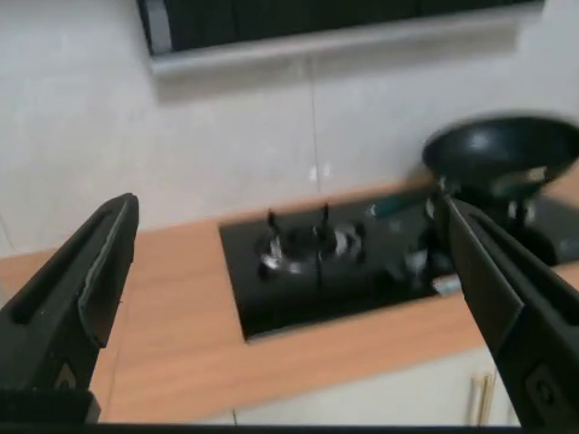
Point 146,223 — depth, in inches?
38.5 inches from the camera.

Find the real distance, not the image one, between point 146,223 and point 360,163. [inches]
Roughly 23.1 inches.

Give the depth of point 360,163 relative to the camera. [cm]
Estimated at 109.2 centimetres.

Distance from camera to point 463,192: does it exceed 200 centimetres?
no

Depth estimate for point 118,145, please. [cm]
Close to 88.3 centimetres.

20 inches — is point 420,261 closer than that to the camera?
no

